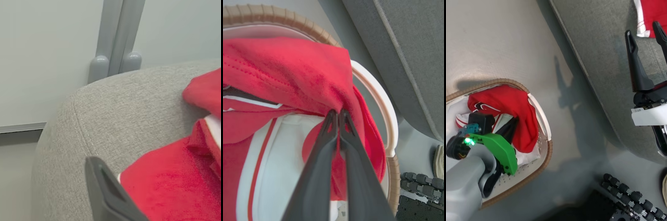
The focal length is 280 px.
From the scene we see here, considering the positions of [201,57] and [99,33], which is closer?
[99,33]

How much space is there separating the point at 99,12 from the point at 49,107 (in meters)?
0.22

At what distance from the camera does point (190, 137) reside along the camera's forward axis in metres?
0.21

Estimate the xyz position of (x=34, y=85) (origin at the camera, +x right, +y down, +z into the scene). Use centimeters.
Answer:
(-15.3, -5.4, 56.6)

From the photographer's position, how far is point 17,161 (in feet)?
2.01

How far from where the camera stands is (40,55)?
0.53 m

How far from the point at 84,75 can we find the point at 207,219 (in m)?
0.47

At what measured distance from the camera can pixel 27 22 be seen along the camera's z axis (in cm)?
48.8

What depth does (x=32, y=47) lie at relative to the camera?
0.52m

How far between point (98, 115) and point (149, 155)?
0.08m

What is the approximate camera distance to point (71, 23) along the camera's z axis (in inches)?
20.62

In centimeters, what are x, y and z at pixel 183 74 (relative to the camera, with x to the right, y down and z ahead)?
(6.7, -3.4, 30.9)

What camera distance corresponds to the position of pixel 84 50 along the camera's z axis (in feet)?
1.86

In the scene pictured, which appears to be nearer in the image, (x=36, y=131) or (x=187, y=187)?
(x=187, y=187)

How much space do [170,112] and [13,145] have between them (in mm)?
497

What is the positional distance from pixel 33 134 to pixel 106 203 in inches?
25.45

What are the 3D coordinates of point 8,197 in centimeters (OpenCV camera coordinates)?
(-20.3, 18.0, 52.9)

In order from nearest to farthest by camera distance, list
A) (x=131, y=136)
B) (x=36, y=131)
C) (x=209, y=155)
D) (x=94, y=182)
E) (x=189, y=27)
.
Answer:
1. (x=94, y=182)
2. (x=209, y=155)
3. (x=131, y=136)
4. (x=189, y=27)
5. (x=36, y=131)

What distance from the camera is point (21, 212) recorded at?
1.671ft

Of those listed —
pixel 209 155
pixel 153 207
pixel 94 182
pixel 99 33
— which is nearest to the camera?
pixel 94 182

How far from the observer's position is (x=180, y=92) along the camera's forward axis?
0.28 metres

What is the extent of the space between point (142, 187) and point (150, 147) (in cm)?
5.1

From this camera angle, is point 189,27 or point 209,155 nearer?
point 209,155
